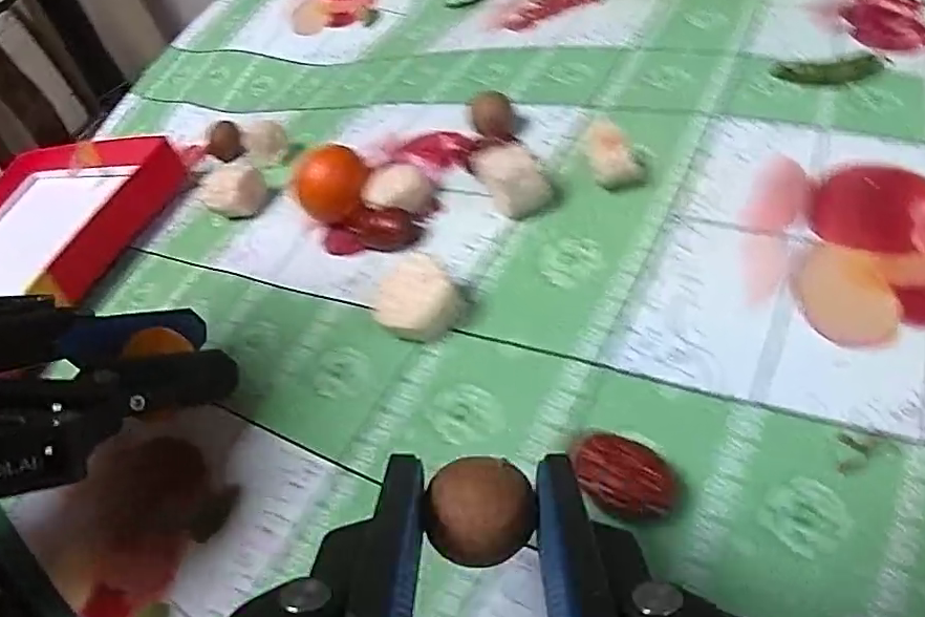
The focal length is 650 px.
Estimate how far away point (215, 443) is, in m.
0.211
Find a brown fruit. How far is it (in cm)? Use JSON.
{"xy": [478, 513], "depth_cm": 10.6}
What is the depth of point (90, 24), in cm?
153.1
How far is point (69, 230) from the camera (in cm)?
36.5
